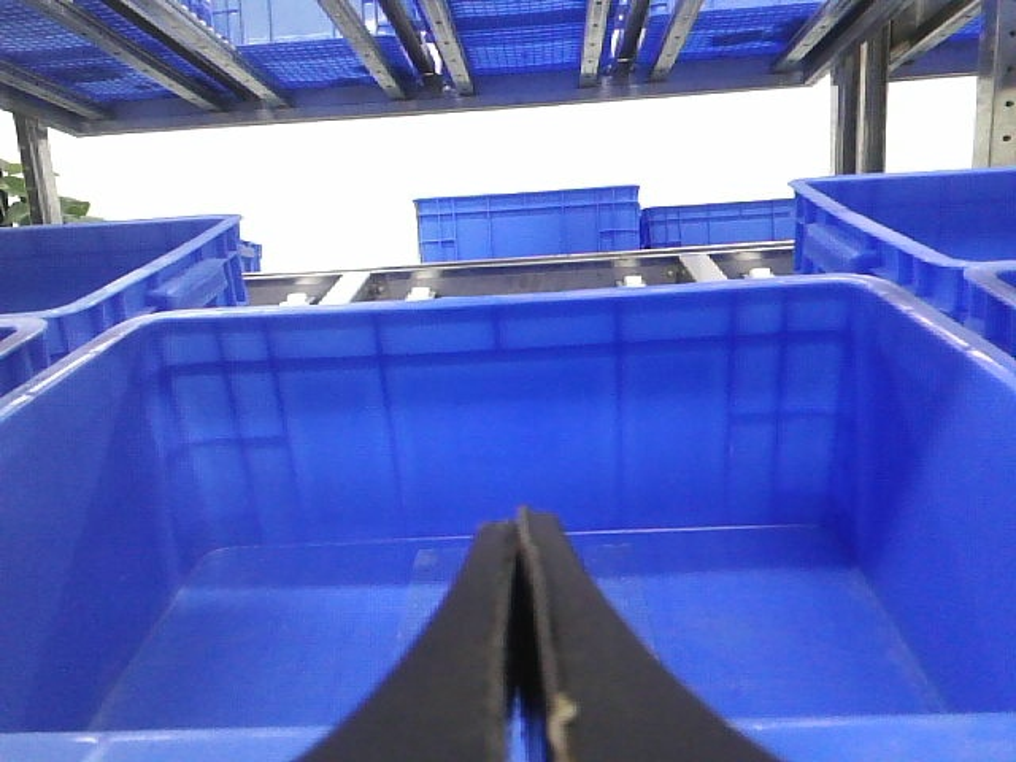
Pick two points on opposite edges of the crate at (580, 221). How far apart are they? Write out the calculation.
Physical span ≈ 42.7 cm
Edge pixels: (418, 231), (638, 217)
Span in pixels = sqrt((638 - 418)^2 + (231 - 217)^2) = 220 px
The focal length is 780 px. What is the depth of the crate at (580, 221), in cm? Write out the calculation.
Depth = focal length * physical span / span in pixels = 780 * 42.7 / 220 = 151.4 cm
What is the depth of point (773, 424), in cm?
46.5
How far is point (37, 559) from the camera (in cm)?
34.8
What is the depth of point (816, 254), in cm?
66.2
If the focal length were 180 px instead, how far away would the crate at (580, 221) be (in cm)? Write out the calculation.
Depth = focal length * physical span / span in pixels = 180 * 42.7 / 220 = 34.9 cm
